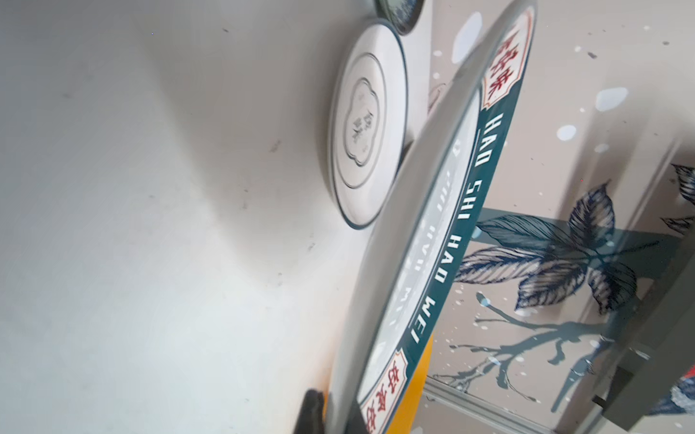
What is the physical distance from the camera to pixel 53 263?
4.35 inches

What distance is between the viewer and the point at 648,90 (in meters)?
0.440

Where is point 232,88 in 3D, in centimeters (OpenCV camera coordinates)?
(-6.2, -6.4, 17.0)

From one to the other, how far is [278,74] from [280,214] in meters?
0.088

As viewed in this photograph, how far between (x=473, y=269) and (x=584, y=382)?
363 mm

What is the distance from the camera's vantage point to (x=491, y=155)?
0.594ft

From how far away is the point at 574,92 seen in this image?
47.1 cm

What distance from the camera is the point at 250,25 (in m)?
0.173

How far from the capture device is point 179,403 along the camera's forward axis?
17.8 centimetres

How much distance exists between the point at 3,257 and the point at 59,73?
0.059 metres

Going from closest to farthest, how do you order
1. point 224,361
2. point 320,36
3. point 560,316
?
point 224,361 → point 320,36 → point 560,316

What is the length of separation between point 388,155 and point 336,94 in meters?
0.146

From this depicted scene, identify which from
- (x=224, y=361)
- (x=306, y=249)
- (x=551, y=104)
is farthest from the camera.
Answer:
(x=551, y=104)

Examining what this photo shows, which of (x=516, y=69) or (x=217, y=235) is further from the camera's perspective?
(x=217, y=235)

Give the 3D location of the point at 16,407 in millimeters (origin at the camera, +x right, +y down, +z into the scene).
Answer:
(-120, 65, 109)

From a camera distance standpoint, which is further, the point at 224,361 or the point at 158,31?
the point at 224,361

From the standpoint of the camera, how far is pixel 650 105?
0.448 metres

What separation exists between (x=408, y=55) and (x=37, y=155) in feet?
1.297

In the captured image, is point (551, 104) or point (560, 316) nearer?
point (551, 104)

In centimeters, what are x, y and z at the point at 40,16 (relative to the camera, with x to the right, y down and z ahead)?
(-9.7, -5.9, 9.5)

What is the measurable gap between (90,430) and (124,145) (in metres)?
0.118

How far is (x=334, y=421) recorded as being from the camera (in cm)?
7.8

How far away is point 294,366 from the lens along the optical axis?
297 mm
